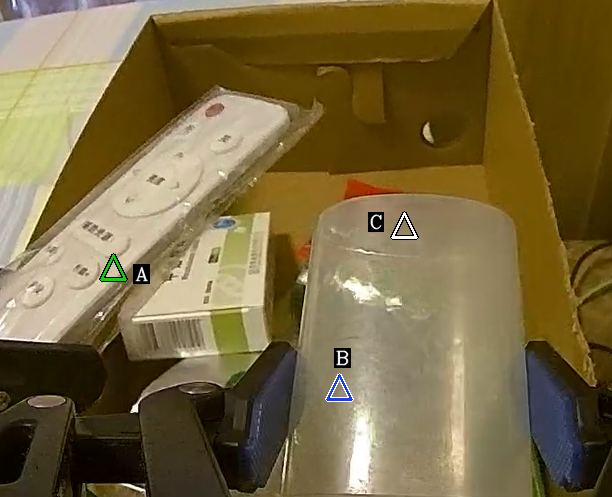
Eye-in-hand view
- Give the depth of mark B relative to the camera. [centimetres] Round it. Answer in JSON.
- {"value_cm": 13}
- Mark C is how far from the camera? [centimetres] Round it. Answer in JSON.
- {"value_cm": 14}
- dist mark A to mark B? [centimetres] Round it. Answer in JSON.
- {"value_cm": 8}
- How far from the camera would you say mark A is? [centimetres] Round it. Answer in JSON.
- {"value_cm": 18}
